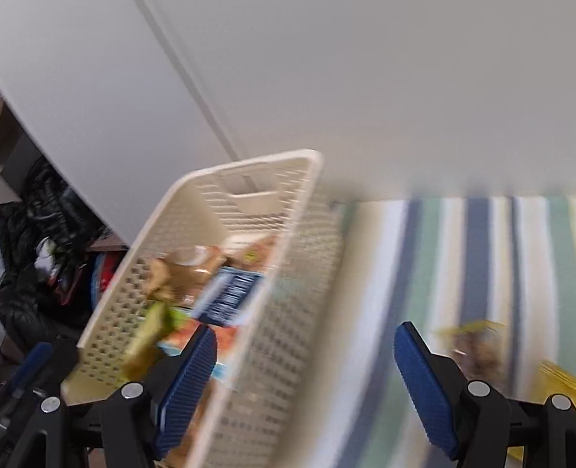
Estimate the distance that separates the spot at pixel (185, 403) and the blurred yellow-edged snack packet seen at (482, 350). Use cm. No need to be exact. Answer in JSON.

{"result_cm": 22}

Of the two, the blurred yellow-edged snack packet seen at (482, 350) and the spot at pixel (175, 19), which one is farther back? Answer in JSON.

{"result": "spot at pixel (175, 19)"}

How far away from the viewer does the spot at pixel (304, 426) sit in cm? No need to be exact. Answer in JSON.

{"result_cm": 22}

